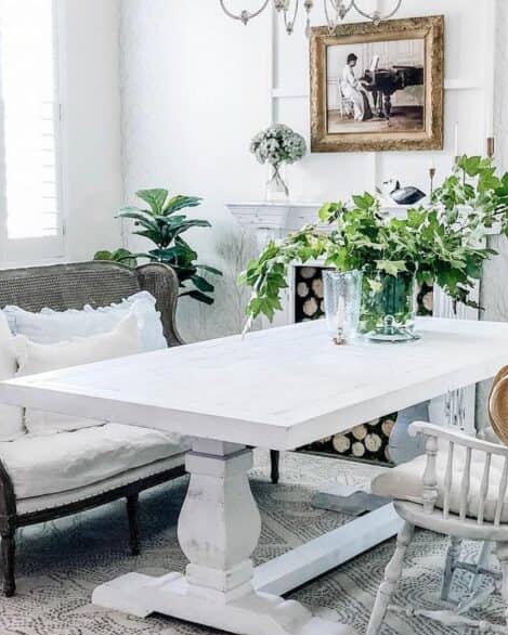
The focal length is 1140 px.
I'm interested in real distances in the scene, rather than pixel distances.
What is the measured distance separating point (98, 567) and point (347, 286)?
1320 millimetres

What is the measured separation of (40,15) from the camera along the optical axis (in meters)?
5.81

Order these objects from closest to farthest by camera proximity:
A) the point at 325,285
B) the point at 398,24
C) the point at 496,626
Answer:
1. the point at 496,626
2. the point at 325,285
3. the point at 398,24

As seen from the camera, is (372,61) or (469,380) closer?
(469,380)

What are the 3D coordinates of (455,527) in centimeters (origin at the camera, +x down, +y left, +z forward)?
(56, -54, 304)

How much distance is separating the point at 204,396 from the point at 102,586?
925 mm

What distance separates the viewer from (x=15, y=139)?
18.7 ft

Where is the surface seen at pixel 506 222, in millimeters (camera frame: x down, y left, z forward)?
(-336, -894, 4027)

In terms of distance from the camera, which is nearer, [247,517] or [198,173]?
[247,517]

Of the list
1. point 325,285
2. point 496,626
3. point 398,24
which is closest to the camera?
point 496,626

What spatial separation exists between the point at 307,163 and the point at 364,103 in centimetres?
44

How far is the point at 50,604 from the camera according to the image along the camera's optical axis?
365 centimetres

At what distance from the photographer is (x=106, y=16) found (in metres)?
6.23

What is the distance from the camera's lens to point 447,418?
5.22m

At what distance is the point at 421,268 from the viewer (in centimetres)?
385

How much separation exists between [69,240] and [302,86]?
1.49 meters

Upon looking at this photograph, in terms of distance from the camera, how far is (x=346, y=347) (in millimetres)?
3880

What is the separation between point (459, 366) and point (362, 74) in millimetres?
2330

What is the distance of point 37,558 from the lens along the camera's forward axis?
4.11 metres

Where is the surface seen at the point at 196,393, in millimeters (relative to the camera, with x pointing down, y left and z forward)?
(211, 159, 3142)

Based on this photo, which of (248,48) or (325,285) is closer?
(325,285)

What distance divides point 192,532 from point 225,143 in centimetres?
303

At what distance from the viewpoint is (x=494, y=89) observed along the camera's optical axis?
504 cm
